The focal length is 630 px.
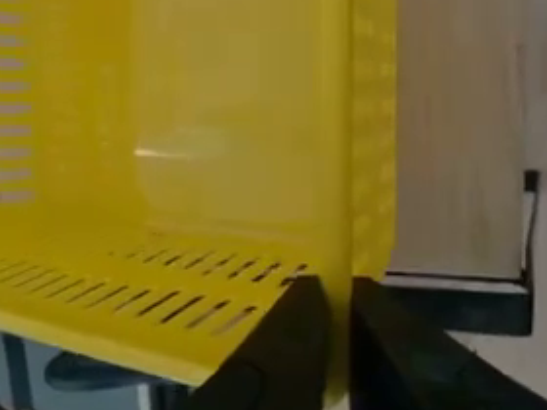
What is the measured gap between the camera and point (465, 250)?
0.180m

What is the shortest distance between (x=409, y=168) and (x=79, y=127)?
0.391 ft

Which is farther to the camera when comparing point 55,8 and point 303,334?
point 55,8

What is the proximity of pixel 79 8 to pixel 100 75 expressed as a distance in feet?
0.080

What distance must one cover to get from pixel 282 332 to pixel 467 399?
0.026 metres

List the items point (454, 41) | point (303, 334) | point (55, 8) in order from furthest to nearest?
point (55, 8) → point (454, 41) → point (303, 334)

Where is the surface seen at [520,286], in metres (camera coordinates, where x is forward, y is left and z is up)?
(0.163, -0.064, -0.021)

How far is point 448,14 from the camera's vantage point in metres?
0.172

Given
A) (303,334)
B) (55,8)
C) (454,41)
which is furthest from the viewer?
(55,8)

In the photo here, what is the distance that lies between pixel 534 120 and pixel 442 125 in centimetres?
15.0

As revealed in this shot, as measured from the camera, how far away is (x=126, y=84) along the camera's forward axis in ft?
0.725

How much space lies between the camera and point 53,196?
231 mm

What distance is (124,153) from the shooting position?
0.737 ft

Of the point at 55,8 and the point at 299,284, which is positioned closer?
the point at 299,284

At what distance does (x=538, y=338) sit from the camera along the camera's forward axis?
0.328 metres

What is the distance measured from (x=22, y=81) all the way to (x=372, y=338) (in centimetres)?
18.3

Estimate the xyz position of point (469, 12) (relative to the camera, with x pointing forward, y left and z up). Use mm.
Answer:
(169, -53, 52)

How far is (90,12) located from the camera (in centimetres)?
22.2

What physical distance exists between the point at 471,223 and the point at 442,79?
42 mm

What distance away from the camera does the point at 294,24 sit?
188 millimetres

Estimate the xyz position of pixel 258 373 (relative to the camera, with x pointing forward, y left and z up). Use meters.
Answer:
(0.070, 0.002, -0.019)

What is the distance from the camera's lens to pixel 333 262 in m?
0.102
